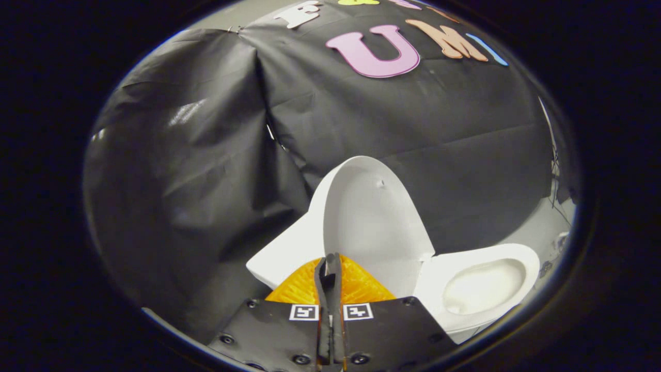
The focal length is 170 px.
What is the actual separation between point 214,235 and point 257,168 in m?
0.243

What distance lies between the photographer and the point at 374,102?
499mm

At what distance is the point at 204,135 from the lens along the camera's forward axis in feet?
1.105

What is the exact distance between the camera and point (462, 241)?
598mm

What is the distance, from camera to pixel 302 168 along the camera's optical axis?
65.3cm

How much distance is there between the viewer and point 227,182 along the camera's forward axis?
1.170ft

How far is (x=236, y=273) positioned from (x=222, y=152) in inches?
13.72

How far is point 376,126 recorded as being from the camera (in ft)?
1.761

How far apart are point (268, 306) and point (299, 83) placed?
74.5 centimetres

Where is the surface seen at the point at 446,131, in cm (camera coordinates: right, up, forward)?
(38.8, 24.4, 45.7)

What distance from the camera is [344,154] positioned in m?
0.612

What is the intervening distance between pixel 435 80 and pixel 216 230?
0.821 m

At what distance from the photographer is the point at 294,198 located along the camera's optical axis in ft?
1.713

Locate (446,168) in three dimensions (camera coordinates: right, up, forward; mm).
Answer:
(406, 100, 513)

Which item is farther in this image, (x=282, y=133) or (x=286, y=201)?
(x=282, y=133)

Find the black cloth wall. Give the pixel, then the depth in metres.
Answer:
[206, 155], 0.337 metres

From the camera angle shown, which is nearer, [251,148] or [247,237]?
[247,237]

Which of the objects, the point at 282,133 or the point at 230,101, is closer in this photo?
the point at 230,101
